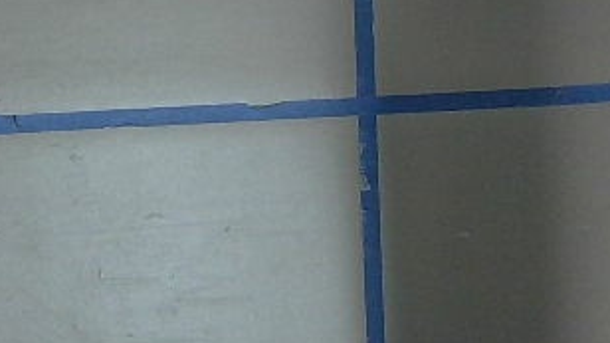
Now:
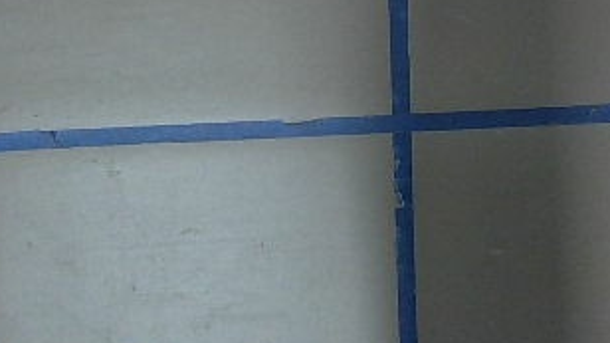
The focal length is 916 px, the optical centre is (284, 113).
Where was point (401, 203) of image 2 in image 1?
[366, 186]
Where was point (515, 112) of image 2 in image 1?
[482, 94]
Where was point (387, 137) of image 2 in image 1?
[353, 120]
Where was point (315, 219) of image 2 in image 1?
[281, 202]
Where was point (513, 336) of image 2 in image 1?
[481, 318]
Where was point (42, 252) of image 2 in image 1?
[6, 238]
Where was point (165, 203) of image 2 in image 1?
[130, 187]
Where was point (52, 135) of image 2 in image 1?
[14, 120]
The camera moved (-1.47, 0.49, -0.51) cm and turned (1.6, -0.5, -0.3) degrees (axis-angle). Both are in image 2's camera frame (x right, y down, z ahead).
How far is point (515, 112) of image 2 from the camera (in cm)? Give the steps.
Same point in image 1: (482, 94)
Lens distortion: small
Without the rotation = (482, 94) rotated by (-1.6, 0.5, 0.3) degrees = (490, 121)
Disparity in x = 490 - 515 = -25 px
Pixels from centre = 490 - 284 = 206 px
Depth = (focal length * move right - pixels from centre * move ahead) / disparity = (916 * (-1.47) - 206 * (-0.51)) / (-25) = (-1346.52 - (-105.06)) / (-25) = -1241.46 / (-25) = 49.7 cm
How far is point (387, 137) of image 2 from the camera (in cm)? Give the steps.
Same point in image 1: (353, 120)
Lens distortion: small
Without the rotation = (353, 120) rotated by (-1.6, 0.5, 0.3) degrees = (361, 146)
Disparity in x = 361 - 387 = -26 px
Pixels from centre = 361 - 284 = 77 px
Depth = (focal length * move right - pixels from centre * move ahead) / disparity = (916 * (-1.47) - 77 * (-0.51)) / (-26) = (-1346.52 - (-39.27)) / (-26) = -1307.25 / (-26) = 50.3 cm
